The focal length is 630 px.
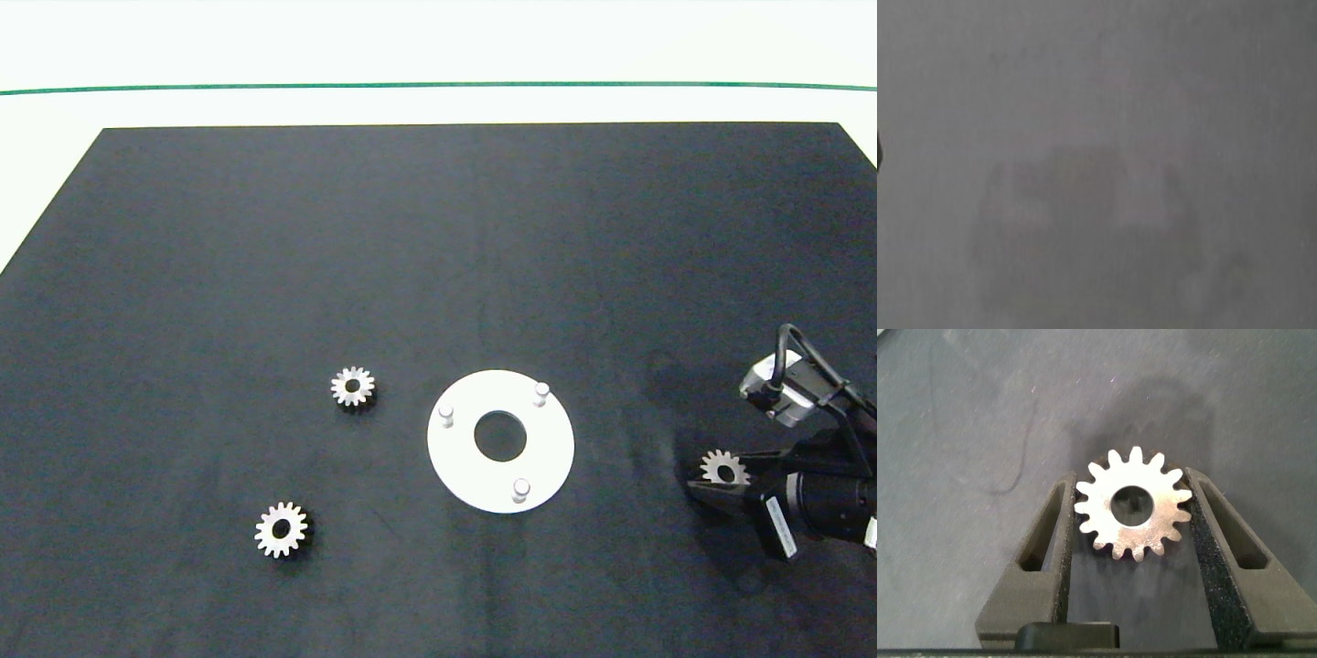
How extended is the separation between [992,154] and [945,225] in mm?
53

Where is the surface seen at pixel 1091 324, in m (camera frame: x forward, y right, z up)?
(0.348, -0.004, -0.088)

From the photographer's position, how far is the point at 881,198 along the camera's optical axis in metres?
0.382

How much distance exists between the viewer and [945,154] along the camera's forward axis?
15.47 inches

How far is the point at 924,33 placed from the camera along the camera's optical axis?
1.413 ft

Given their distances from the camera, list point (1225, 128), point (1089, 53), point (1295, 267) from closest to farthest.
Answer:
point (1295, 267)
point (1225, 128)
point (1089, 53)

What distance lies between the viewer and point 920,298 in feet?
1.171

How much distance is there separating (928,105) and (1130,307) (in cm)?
18.4

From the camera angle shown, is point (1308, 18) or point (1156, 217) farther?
point (1308, 18)

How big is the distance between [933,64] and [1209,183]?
0.649 ft

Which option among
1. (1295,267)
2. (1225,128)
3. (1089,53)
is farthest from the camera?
(1089,53)

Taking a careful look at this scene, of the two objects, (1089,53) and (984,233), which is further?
(1089,53)

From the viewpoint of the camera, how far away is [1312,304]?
0.346 metres

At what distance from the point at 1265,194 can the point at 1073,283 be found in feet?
0.404

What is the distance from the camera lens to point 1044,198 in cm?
37.8

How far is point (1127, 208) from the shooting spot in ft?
1.225

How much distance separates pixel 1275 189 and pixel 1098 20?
0.162 metres

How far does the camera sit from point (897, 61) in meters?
0.423

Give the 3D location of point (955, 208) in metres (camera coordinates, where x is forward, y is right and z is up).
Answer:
(0.378, -0.086, -0.026)

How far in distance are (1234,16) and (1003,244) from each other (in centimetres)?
21.5

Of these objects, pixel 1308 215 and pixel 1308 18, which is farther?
pixel 1308 18

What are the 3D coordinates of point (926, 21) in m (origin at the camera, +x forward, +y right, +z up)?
(0.435, -0.120, 0.100)

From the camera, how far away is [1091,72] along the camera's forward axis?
41.2 centimetres
